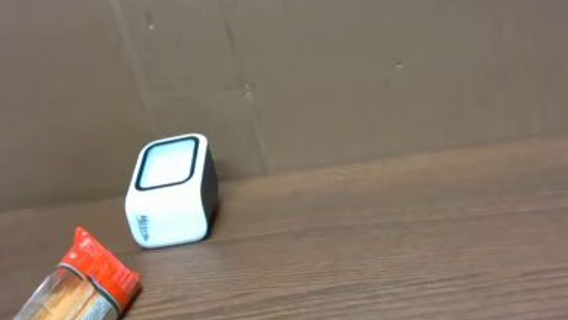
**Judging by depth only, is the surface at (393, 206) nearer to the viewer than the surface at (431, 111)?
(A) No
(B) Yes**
(B) Yes

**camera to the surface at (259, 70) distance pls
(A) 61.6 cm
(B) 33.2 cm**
(A) 61.6 cm

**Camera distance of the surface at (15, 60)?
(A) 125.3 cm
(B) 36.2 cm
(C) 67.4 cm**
(C) 67.4 cm

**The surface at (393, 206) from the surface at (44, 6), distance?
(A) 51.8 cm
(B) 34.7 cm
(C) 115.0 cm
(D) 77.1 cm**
(A) 51.8 cm

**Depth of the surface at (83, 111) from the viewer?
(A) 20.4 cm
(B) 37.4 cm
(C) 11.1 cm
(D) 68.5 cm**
(D) 68.5 cm

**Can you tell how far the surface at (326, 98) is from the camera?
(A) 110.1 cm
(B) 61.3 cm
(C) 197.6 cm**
(B) 61.3 cm

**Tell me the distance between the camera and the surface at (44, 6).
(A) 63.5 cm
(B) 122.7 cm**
(A) 63.5 cm

